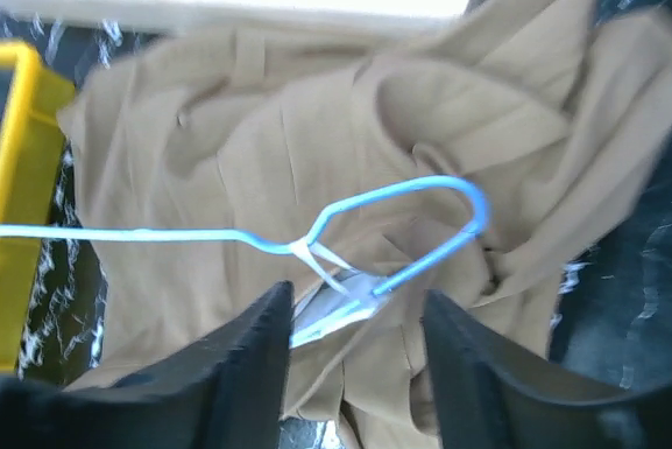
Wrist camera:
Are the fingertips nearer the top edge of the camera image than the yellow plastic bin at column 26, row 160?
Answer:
no
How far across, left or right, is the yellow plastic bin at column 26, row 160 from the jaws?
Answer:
left by 0.317 m
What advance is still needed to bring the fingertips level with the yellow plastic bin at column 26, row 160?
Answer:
approximately 0.257 m
